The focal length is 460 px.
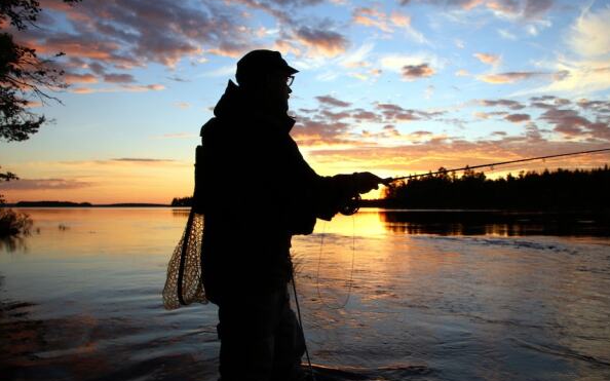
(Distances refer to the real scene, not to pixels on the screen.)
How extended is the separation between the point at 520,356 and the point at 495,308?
106 inches

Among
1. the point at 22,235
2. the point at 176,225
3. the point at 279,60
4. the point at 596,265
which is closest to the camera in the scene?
the point at 279,60

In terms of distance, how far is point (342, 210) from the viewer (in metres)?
2.98

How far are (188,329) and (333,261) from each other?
9.33 metres

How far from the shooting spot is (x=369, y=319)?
7546mm

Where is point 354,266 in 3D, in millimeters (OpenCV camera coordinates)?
(1559, 2373, 14321)

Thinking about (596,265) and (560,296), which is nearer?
(560,296)

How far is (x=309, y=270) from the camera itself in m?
13.7

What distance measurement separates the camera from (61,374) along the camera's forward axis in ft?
16.3

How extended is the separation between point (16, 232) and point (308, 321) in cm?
2747

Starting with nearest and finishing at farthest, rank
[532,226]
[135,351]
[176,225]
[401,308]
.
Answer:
[135,351], [401,308], [532,226], [176,225]

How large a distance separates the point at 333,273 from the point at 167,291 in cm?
1001

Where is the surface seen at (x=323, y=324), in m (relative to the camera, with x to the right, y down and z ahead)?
(0.31, 2.14, 7.36)

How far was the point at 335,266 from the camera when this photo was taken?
47.4 feet

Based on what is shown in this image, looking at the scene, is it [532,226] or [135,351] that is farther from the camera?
[532,226]

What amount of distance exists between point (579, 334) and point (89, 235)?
27682mm

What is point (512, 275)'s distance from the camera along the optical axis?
38.9ft

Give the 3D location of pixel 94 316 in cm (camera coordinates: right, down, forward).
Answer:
(-350, 211, 772)

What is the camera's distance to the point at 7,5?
11.5 meters

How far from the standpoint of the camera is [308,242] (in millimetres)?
24118

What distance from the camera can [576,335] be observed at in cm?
648

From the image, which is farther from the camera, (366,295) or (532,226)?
(532,226)

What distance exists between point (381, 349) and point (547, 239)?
19135mm
